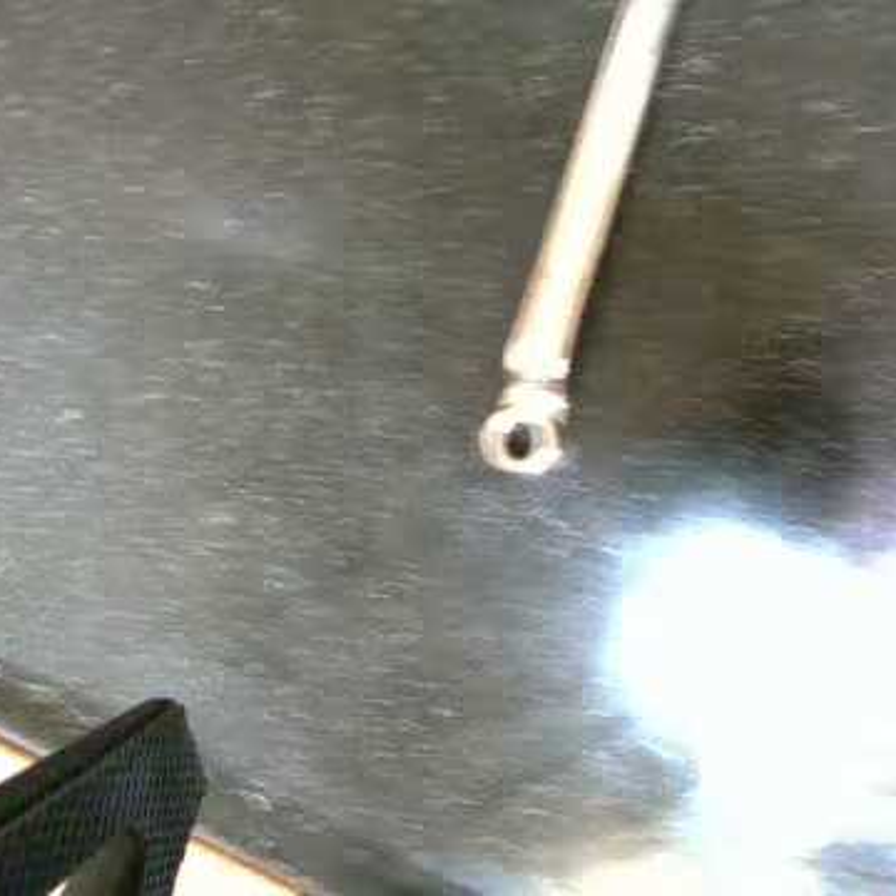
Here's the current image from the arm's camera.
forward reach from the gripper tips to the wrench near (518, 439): 13 centimetres.
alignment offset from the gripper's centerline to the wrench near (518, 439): Left by 2 centimetres, down by 2 centimetres.
